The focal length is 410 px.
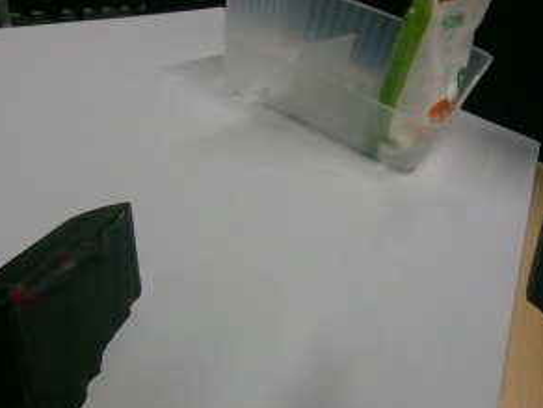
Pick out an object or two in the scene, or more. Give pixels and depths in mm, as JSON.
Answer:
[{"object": "bin", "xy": [311, 75], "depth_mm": 343}]

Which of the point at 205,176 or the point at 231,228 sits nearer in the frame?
the point at 231,228

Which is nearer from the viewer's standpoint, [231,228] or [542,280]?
[542,280]

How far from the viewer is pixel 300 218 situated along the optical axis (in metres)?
0.268

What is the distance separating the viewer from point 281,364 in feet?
0.601

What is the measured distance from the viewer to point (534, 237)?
0.311m

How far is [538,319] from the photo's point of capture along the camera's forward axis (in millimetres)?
238

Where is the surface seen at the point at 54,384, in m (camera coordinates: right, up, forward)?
(-0.034, -0.028, 0.065)

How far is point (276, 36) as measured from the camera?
18.15 inches

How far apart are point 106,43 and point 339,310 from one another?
37.6 centimetres

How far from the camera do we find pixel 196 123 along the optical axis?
0.338m

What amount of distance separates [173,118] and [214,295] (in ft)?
0.601

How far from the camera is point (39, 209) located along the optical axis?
0.229 metres

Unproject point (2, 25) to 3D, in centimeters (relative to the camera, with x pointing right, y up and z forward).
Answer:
(-98.7, 65.8, 154.5)

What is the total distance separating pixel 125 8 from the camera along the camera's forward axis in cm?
244.6

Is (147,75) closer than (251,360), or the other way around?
(251,360)

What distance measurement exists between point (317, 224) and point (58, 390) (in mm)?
212

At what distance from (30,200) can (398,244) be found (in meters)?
0.225
